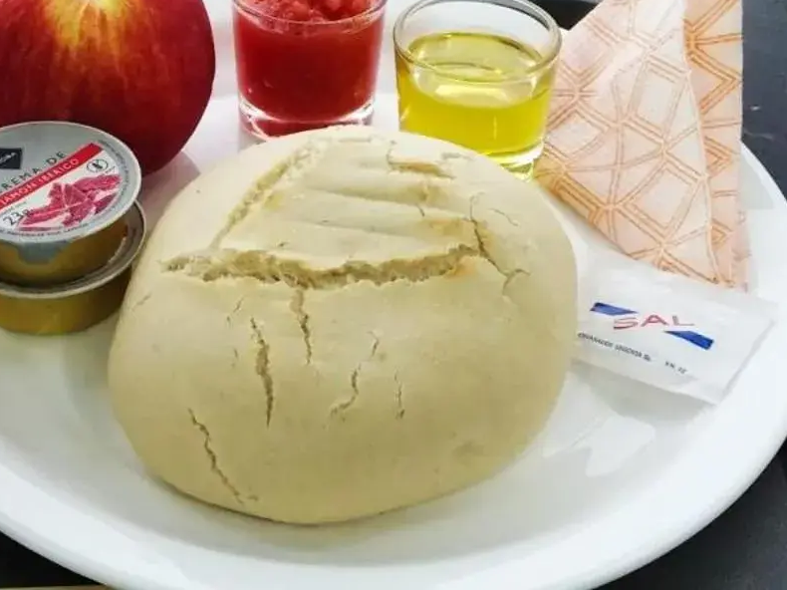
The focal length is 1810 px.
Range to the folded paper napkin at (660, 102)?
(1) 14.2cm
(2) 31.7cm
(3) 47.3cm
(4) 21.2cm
(3)
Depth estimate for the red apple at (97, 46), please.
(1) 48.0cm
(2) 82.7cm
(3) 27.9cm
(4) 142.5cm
(1)
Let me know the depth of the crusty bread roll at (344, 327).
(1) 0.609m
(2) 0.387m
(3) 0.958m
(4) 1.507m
(2)
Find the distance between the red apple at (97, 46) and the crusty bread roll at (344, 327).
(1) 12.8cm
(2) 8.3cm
(1)
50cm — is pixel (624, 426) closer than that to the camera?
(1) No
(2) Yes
(2)
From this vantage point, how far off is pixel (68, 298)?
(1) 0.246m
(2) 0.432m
(2)
